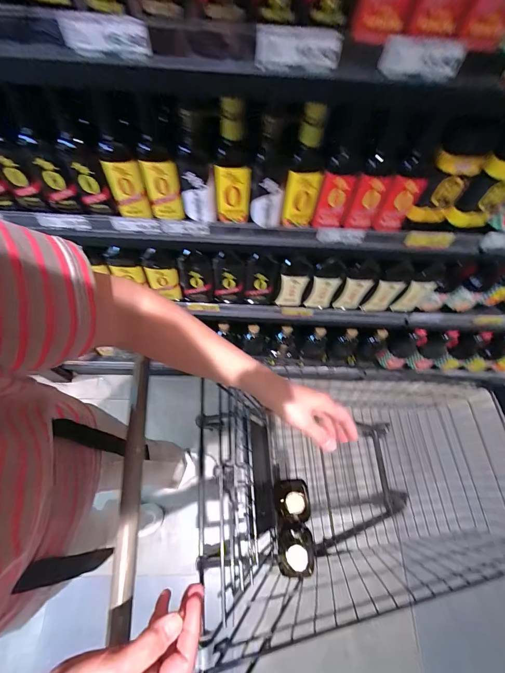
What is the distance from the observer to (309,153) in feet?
1.679

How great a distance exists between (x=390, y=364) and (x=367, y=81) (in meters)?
0.951

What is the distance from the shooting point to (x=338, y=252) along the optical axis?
2.215 ft

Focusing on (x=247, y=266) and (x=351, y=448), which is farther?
(x=351, y=448)

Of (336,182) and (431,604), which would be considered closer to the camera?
(336,182)

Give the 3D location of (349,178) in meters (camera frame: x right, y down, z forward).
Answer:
(0.167, -0.270, 0.534)

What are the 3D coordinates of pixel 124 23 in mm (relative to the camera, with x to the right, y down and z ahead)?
(-138, -338, 337)

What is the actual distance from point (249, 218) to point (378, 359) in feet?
2.498

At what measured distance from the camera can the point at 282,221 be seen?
61.8 cm

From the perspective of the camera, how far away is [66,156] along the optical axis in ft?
1.680

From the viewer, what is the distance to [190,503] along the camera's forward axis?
1.110 meters

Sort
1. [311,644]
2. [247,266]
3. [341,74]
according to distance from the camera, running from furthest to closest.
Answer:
[311,644] > [247,266] > [341,74]

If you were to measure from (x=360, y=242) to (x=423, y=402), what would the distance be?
18.15 inches

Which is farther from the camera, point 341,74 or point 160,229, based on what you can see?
point 160,229

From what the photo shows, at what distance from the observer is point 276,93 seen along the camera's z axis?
407 millimetres

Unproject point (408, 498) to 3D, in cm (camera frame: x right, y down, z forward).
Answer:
(40.4, 42.0, 80.9)

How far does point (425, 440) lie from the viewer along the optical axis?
0.816 m

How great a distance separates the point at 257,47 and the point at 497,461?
125.5 cm

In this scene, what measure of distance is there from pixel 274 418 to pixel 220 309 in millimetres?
348

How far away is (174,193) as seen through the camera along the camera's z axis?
22.95 inches

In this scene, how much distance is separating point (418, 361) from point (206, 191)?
37.17 inches

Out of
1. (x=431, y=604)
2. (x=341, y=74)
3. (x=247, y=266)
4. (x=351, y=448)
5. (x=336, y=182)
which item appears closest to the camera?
(x=341, y=74)

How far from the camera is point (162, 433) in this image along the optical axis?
117.5 centimetres
